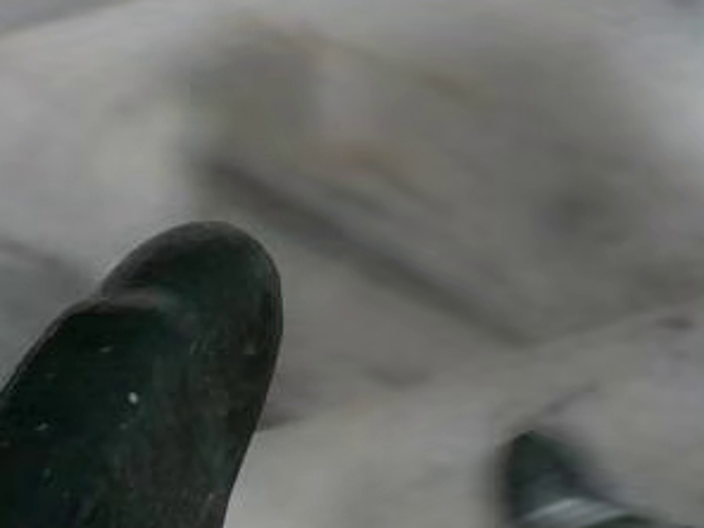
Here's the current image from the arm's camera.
how far away is the point at (x=695, y=39) from the camera in this shot
Options: 1343 mm | 643 mm
643 mm
Depth to the point at (x=58, y=343), please.
Options: 170 mm | 75 mm | 50 mm | 113 mm
75 mm
How far would I have to move to get from the point at (x=355, y=519) to the point at (x=115, y=460) in a straight line?
Options: 584 mm | 955 mm
584 mm
What's the distance to the point at (x=355, y=519) from the camera position?
Options: 948 mm | 280 mm | 631 mm | 421 mm
631 mm
Checking: how far is the point at (x=74, y=338) from my camera right now?
Options: 76 mm | 43 mm
76 mm
